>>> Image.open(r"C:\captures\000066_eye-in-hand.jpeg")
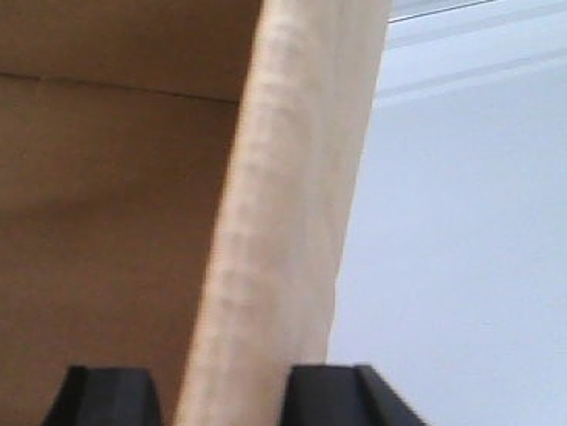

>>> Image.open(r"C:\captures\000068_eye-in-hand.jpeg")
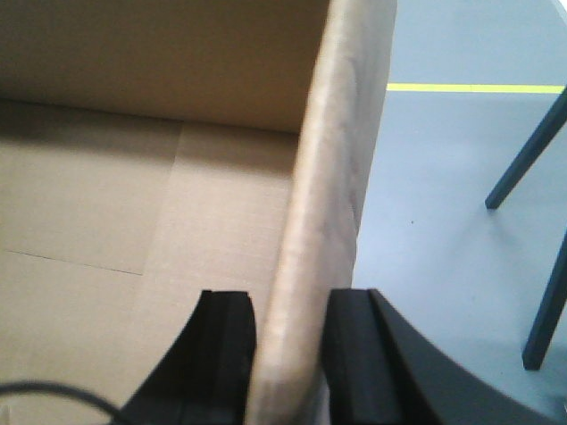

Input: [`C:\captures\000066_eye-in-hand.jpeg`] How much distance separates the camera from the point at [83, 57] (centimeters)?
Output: 32 centimeters
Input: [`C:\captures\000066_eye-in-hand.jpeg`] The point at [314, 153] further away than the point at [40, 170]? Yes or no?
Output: no
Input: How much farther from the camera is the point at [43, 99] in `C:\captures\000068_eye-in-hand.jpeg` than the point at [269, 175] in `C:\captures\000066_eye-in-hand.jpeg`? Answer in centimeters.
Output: 25 centimeters
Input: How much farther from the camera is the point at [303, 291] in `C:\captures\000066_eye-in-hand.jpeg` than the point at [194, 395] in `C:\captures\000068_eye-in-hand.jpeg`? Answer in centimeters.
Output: 4 centimeters
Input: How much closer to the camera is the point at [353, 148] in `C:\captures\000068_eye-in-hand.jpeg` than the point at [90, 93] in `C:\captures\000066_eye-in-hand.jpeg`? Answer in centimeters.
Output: 19 centimeters
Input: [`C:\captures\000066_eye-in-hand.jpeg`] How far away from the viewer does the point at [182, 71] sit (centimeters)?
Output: 32 centimeters
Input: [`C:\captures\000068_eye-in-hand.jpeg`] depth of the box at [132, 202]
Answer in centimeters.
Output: 33 centimeters
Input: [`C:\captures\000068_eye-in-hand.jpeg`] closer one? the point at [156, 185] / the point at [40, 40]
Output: the point at [40, 40]
